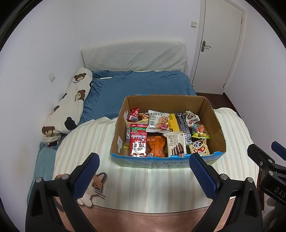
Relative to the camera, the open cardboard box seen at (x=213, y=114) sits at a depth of 322 mm.
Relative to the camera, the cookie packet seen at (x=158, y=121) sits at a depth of 364 mm.
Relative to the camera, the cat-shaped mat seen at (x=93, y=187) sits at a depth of 281 mm.
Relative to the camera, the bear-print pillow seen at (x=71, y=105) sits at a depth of 896 mm.
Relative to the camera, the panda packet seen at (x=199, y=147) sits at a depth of 317 mm.
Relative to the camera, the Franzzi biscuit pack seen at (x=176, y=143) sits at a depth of 326 mm.
